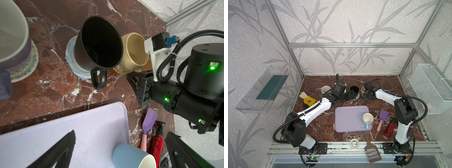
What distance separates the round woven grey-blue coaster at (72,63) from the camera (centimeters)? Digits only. 22.9
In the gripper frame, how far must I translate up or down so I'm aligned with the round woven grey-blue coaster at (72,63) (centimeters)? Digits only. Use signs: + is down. -2.5
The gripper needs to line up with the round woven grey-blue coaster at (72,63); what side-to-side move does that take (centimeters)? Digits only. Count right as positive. -11.4
